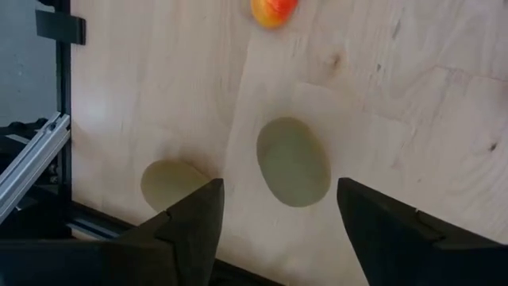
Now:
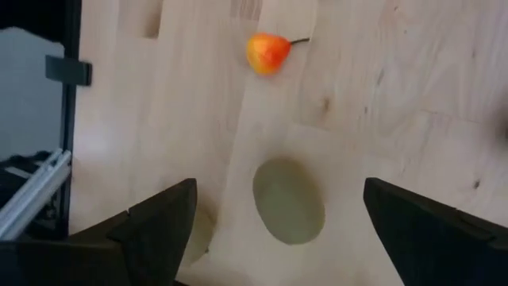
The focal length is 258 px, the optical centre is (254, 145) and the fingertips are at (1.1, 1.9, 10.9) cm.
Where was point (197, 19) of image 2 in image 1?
out of view
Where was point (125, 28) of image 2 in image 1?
out of view
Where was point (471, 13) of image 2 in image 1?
out of view
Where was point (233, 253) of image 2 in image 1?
[236, 218]
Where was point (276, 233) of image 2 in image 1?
[280, 196]
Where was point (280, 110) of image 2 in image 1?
[286, 67]
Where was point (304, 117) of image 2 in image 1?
[311, 75]
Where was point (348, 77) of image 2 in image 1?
[361, 30]
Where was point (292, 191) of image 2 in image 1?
[297, 152]
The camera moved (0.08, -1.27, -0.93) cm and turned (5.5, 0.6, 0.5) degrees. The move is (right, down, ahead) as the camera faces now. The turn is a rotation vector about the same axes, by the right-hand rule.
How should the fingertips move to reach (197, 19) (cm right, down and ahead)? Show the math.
Same point in image 1: out of view, so can't triangulate
Depth by eye ≈ 23.8 cm
Right of the camera ≈ -5.4 cm
Down from the camera ≈ -11.7 cm
From the fingertips = (right, down, depth) - fingertips = (-5.4, -11.7, 23.8) - (1.1, 1.9, 10.9) = (-6.5, -13.6, 12.9) cm
Between the fingers? no
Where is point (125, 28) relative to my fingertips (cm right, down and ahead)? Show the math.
Same point in image 1: out of view, so can't triangulate
Depth by eye ≈ 25.9 cm
Right of the camera ≈ -13.2 cm
Down from the camera ≈ -11.8 cm
From the fingertips = (right, down, depth) - fingertips = (-13.2, -11.8, 25.9) - (1.1, 1.9, 10.9) = (-14.3, -13.7, 15.0) cm
Between the fingers? no
